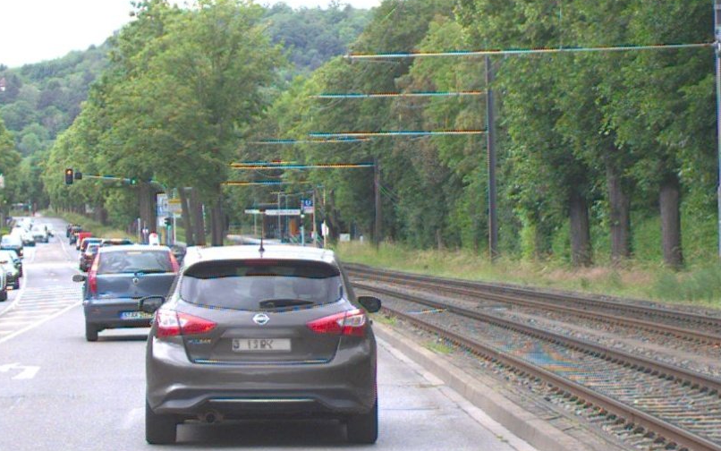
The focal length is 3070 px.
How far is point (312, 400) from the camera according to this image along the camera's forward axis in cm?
2211

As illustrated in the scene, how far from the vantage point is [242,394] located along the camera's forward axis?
22.1 metres

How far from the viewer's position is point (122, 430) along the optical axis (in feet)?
81.9

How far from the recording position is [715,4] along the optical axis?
240ft

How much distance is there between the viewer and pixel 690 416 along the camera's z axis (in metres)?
28.3

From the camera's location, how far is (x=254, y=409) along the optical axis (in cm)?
2219

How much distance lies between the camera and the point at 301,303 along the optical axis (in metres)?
22.3

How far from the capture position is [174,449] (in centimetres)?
2263

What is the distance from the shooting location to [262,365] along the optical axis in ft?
72.8
